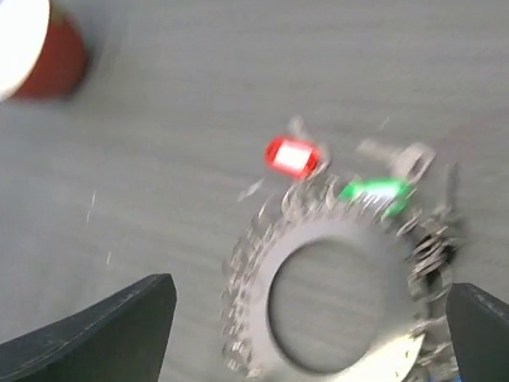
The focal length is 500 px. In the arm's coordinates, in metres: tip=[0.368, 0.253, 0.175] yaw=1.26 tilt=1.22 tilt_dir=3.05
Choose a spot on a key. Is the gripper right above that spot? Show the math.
Key: at (408, 163)
Going straight down, the gripper lands at: (449, 335)
Offset right in the image ≈ -0.017 m
Offset up in the image ≈ 0.107 m
Image right, in the arm's axes = (cos(yaw), sin(yaw)) = (cos(1.26), sin(1.26)) = (0.306, 0.952)
Image up, in the arm's axes = (-sin(yaw), cos(yaw)) = (-0.952, 0.306)
Move = offset right × image right + offset up × image up = -0.017 × (0.306, 0.952) + 0.107 × (-0.952, 0.306) = (-0.107, 0.017) m
Target = tip + move = (0.368, 0.253) + (-0.107, 0.017) = (0.261, 0.270) m
Distance to move = √((-0.107)² + 0.017²) = 0.108 m
Lined up (within 0.02 m)? 0.108 ≥ 0.02, so no
